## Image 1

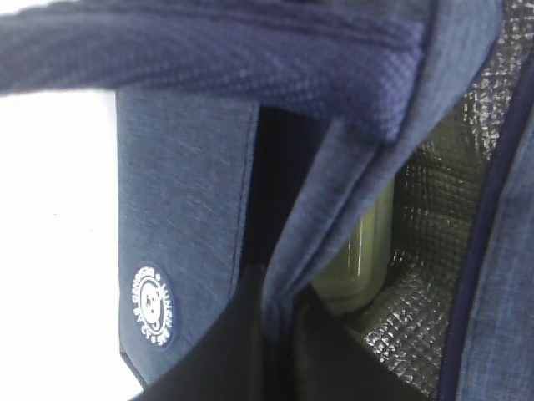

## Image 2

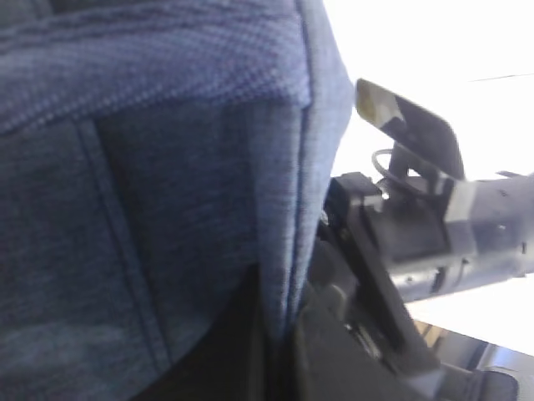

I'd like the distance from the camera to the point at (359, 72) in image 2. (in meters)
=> 0.56
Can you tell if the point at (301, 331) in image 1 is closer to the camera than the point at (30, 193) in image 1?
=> yes
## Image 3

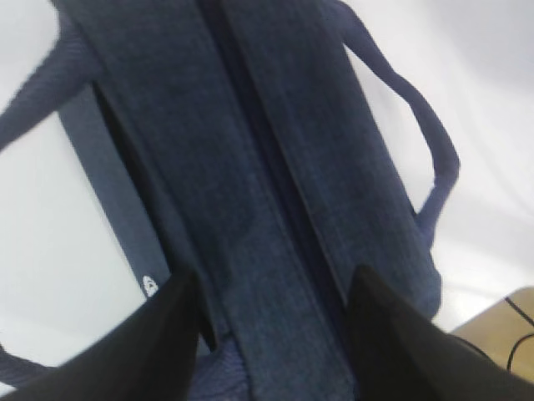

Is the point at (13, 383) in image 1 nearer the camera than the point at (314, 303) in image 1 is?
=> no
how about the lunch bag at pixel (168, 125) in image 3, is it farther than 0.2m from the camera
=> no
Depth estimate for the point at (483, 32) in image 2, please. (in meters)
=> 0.63
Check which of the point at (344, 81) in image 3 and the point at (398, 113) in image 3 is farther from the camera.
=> point at (398, 113) in image 3
